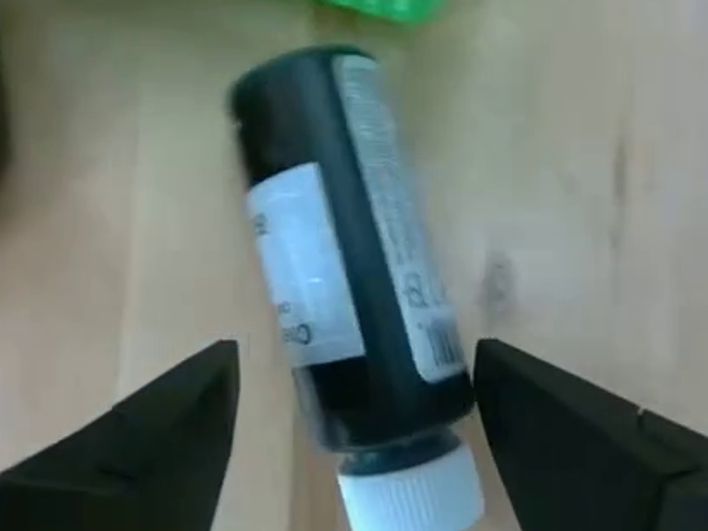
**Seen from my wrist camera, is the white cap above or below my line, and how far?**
Down 1.5 cm

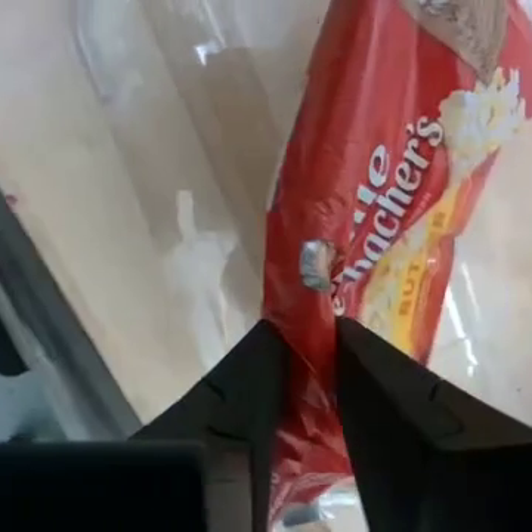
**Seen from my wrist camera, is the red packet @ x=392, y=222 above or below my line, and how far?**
Up 2.8 cm

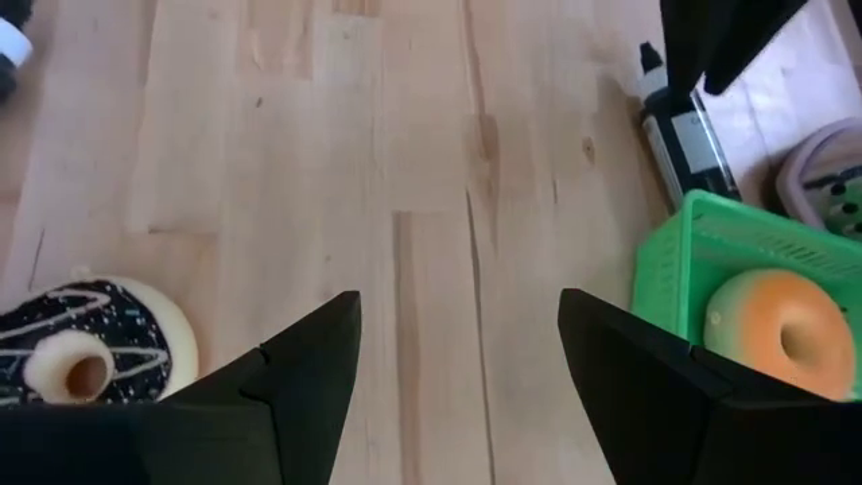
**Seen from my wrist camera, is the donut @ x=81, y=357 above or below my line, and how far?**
Down 5.0 cm

